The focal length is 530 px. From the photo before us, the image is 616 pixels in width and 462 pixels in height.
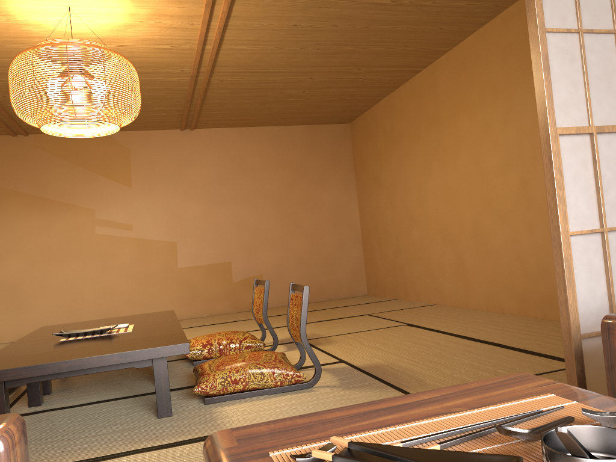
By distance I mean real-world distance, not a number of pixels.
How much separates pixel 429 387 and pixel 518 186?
7.78 ft

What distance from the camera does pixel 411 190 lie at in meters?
6.12

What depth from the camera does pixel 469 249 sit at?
5.11m

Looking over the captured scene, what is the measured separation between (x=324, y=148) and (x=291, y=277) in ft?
6.21

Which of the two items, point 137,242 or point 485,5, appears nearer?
point 485,5

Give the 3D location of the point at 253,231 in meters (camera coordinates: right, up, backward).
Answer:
(-0.74, 0.14, -7.27)

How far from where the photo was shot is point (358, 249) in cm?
768

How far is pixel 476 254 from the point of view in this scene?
5004mm

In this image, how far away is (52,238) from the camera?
21.6 ft

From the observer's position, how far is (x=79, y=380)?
370 cm

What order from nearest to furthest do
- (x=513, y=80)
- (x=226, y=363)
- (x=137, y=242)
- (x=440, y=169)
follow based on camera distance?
1. (x=226, y=363)
2. (x=513, y=80)
3. (x=440, y=169)
4. (x=137, y=242)

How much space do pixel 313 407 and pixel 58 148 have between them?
5546 millimetres

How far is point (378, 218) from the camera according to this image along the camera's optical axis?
278 inches

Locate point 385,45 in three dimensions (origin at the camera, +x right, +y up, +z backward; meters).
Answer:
(0.70, 1.77, -4.81)

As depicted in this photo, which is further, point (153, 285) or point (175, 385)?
point (153, 285)

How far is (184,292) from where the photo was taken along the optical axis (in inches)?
275

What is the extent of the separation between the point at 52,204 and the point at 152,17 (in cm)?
365

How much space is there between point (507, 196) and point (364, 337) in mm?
1701

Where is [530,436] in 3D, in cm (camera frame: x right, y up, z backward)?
(23, -20, -56)

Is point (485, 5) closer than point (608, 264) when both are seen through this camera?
No

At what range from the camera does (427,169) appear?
18.8ft

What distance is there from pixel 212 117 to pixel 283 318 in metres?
2.65

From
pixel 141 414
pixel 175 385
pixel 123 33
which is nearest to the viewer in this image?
pixel 141 414
